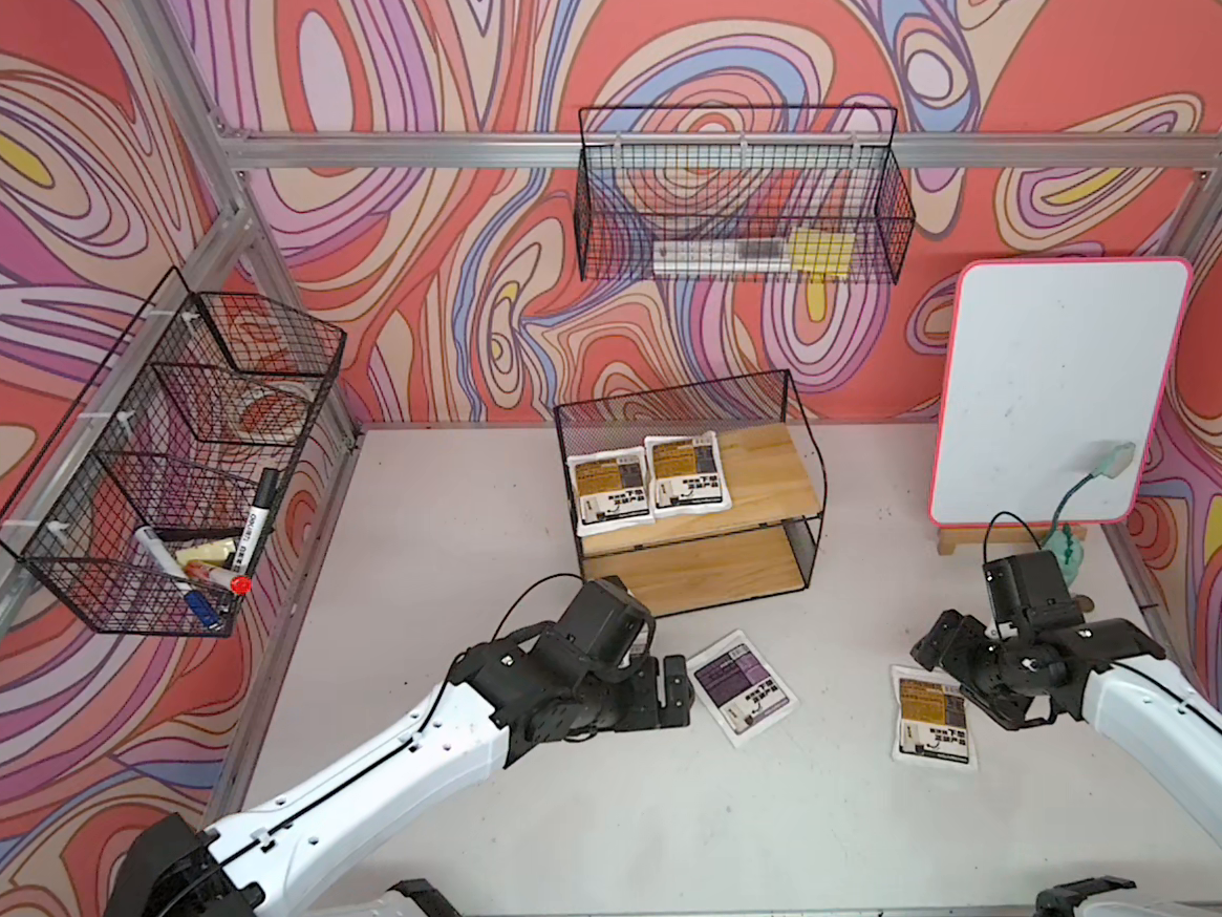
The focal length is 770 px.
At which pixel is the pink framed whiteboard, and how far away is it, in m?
(1036, 385), 0.963 m
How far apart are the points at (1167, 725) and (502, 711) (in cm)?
45.8
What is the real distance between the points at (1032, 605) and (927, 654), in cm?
15.2
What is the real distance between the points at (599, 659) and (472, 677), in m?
0.108
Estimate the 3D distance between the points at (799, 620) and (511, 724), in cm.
56.0
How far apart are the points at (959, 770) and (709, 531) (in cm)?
39.4
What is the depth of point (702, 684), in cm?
93.5
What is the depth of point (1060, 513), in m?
0.942
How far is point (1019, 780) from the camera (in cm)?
86.8
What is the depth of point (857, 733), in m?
0.909
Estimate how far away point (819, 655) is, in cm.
97.2
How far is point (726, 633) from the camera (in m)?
0.985
